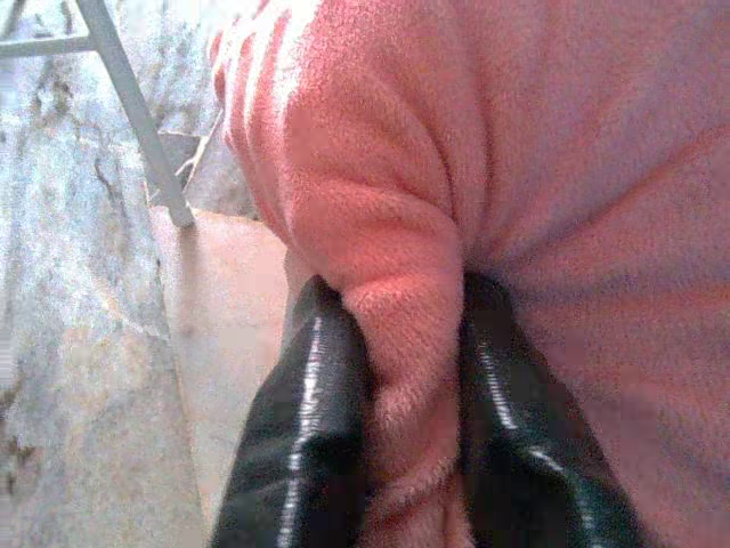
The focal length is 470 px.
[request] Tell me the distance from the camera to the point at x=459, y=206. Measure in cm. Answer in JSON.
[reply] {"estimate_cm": 7.8}
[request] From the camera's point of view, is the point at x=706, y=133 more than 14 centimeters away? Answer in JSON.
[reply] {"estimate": false}
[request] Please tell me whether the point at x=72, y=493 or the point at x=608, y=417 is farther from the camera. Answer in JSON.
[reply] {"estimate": "point at x=72, y=493"}
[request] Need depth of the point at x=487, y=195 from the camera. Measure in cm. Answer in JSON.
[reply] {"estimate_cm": 8.0}
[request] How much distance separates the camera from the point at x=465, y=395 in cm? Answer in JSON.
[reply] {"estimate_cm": 6.5}
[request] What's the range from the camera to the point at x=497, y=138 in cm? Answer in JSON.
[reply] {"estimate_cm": 7.6}
